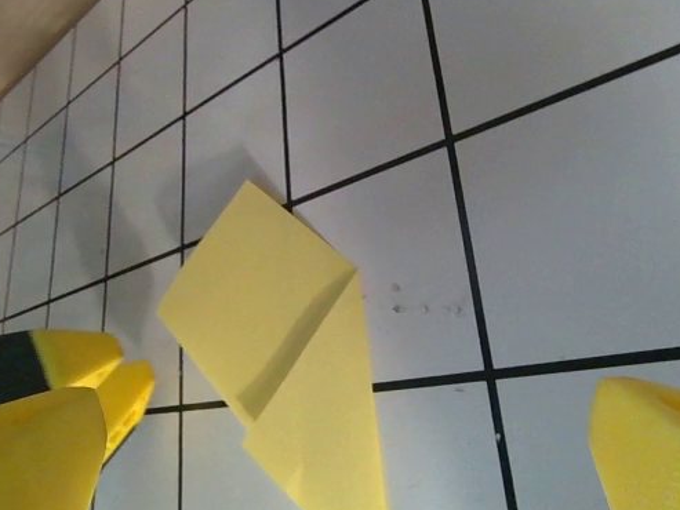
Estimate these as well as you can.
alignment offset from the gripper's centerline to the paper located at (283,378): 0.026 m left; 0.126 m down
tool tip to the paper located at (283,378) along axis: 0.141 m
